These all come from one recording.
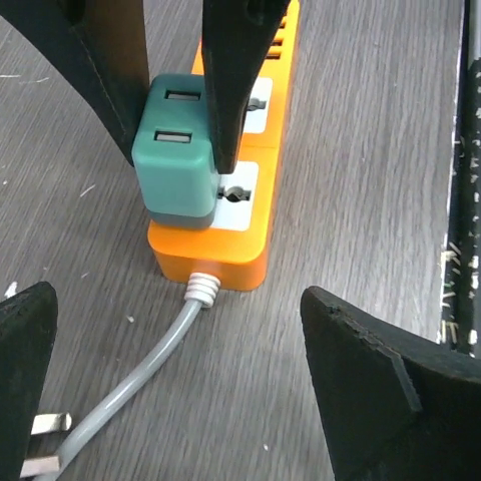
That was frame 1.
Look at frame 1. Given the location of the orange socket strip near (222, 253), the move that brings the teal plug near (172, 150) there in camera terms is 1.9 centimetres to the right, 3.4 centimetres down and 3.1 centimetres forward.
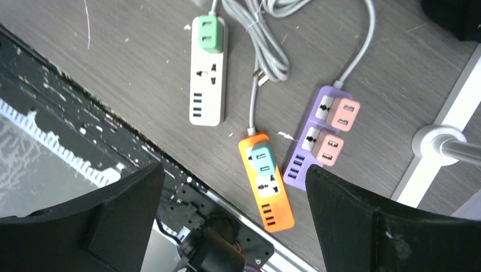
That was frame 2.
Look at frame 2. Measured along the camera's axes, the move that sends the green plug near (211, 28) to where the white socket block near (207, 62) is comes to 1.1 centimetres to the left, 2.7 centimetres down and 5.4 centimetres forward.
